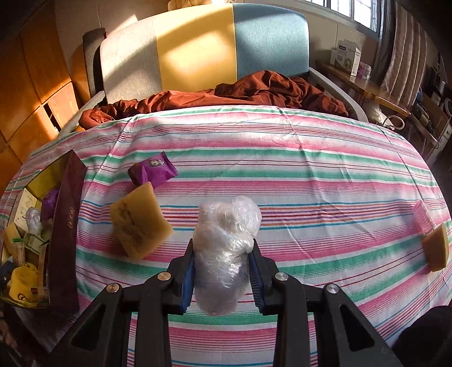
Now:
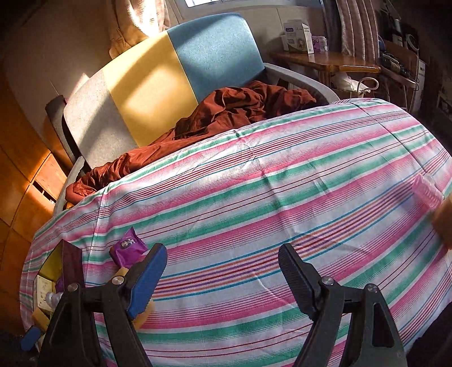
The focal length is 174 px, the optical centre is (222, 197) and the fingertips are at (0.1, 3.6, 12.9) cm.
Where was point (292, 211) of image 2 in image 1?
[322, 183]
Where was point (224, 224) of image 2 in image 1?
[261, 174]
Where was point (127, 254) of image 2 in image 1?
[153, 174]
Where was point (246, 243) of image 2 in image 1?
[280, 195]
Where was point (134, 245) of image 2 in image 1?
[164, 166]
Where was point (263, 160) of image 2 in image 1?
[302, 138]
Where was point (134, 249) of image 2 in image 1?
[163, 170]
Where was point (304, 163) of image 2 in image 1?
[334, 153]
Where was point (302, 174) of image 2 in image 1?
[332, 160]
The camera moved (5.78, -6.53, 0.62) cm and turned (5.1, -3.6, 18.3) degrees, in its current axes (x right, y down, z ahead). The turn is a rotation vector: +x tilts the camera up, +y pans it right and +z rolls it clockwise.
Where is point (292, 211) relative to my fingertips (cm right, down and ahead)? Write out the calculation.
In image 1: (322, 183)
Lens distortion: too large to triangulate
Estimated depth ≈ 21.0 cm
Right of the camera ≈ 9.0 cm
Down from the camera ≈ 1.8 cm
From the fingertips = (right, down, depth) - fingertips = (9.0, 1.8, 21.0) - (0.1, 3.6, 12.9) = (8.9, -1.8, 8.1) cm
Between the fingers? no
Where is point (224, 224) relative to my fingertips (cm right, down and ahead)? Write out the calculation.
In image 1: (261, 174)
Lens distortion: small
With the camera's turn undone = (261, 174) rotated by (-5.1, 3.6, -18.3) degrees = (265, 176)
Disparity in y = 176 - 224 = -48 px
Pixels from centre = 176 - 197 = -21 px
Depth = (focal length * move down - pixels from centre * move ahead) / disparity = (174 * (-6.53) - (-21) * 0.62) / (-48) = (-1136.22 - (-13.02)) / (-48) = -1123.2 / (-48) = 23.4 cm
Right of the camera ≈ 0.3 cm
Down from the camera ≈ 3.8 cm
From the fingertips = (right, down, depth) - fingertips = (0.3, 3.8, 23.4) - (0.1, 3.6, 12.9) = (0.2, 0.2, 10.5) cm
Between the fingers? no
